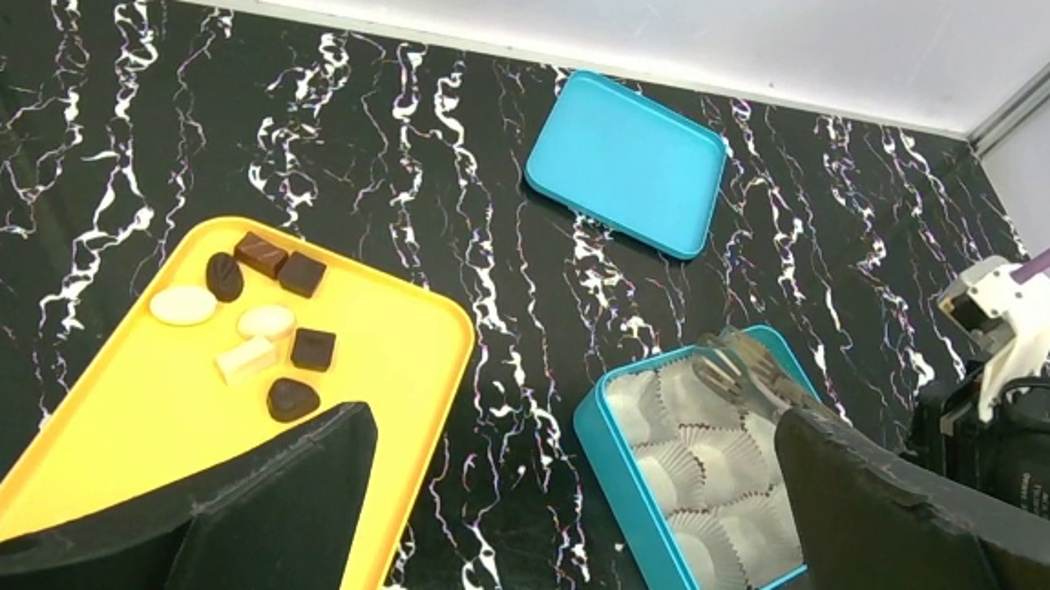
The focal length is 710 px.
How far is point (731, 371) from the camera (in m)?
0.574
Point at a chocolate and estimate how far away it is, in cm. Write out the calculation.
Position in the image: (256, 252)
Edge pixels: (237, 243), (281, 266)
Size in the image = sqrt((281 - 237)^2 + (266 - 243)^2) = 50 px
Real size: about 3.6 cm
Depth = focal length * real size / size in the image = 710 * 3.6 / 50 = 51.1 cm
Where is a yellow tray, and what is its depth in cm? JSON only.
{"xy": [150, 417], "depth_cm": 45.0}
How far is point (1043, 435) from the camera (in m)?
0.356
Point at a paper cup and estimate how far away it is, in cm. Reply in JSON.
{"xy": [702, 541], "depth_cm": 51.9}
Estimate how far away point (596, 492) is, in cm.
53.4
